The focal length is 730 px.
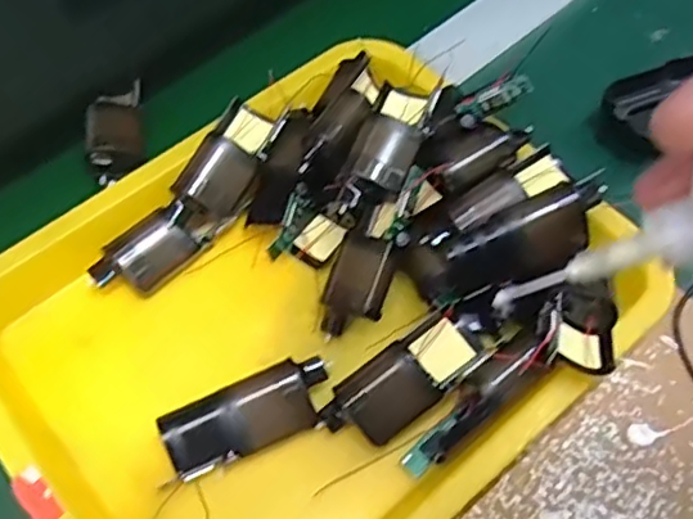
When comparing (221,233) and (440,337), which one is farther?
(221,233)

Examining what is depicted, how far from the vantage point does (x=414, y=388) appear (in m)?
0.362

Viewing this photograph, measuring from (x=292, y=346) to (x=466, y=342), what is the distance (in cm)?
9.6

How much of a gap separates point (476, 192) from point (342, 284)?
0.089 metres

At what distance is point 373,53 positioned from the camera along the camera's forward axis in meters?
0.482

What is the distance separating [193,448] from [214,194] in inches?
5.68

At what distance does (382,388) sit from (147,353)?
0.138m

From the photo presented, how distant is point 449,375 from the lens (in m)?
0.372

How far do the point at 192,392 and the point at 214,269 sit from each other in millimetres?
75

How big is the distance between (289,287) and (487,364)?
12.5cm

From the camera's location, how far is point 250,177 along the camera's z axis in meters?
0.429

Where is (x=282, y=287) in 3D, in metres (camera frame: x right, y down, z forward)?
(-0.037, 0.016, 0.423)

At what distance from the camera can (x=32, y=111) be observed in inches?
37.02

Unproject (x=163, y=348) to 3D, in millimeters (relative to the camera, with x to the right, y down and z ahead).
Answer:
(-103, 51, 411)

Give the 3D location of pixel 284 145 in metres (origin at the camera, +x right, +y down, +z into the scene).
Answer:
(-0.037, -0.069, 0.439)

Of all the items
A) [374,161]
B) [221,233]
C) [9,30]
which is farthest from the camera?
[9,30]

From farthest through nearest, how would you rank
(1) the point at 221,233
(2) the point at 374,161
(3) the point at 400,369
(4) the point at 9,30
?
1. (4) the point at 9,30
2. (1) the point at 221,233
3. (2) the point at 374,161
4. (3) the point at 400,369

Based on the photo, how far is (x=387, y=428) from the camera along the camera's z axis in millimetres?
365

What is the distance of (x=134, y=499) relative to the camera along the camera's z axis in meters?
0.361

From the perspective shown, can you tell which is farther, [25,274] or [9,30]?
[9,30]

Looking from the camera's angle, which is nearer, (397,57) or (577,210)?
(577,210)

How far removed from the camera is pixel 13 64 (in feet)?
2.964

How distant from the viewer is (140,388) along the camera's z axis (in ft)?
1.304
